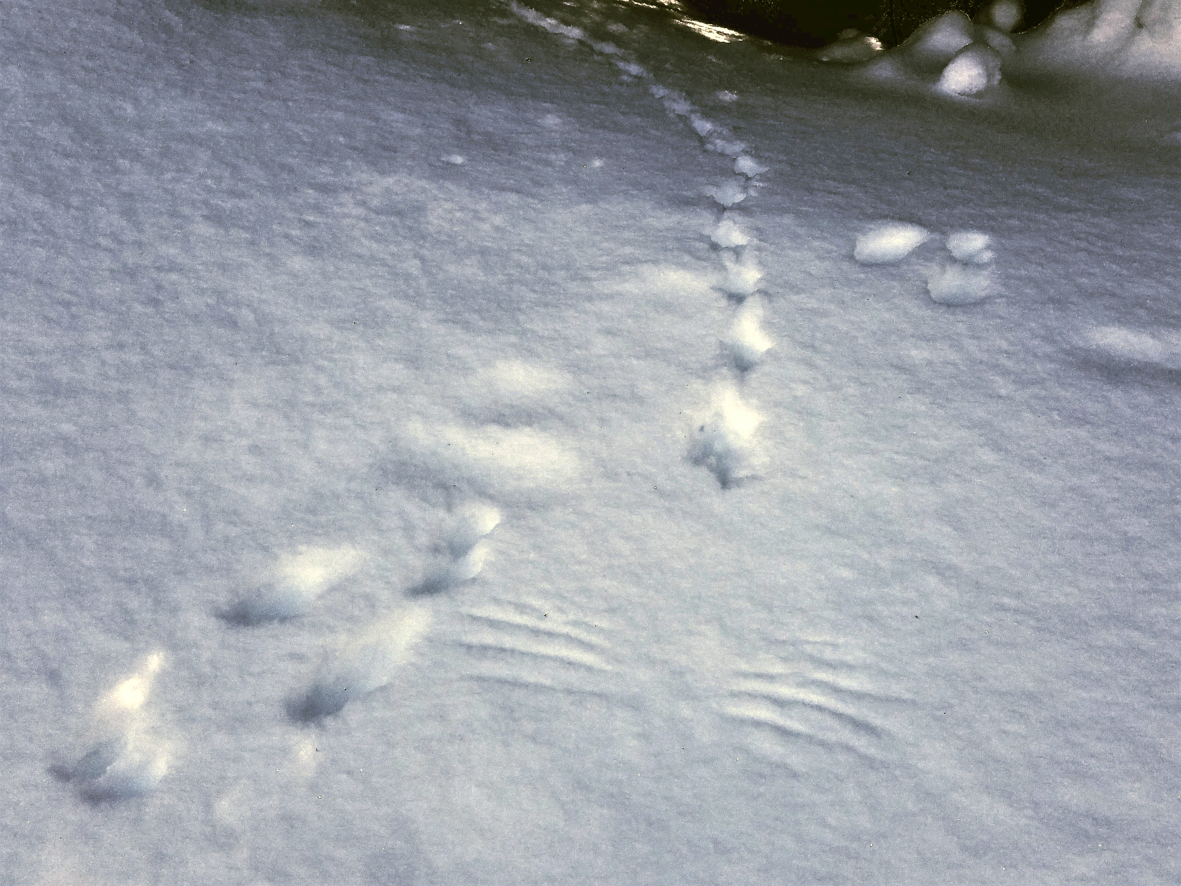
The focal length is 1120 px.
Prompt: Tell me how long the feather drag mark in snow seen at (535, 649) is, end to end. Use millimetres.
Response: 120 millimetres.

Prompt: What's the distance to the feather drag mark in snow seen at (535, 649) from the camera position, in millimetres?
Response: 878 millimetres.

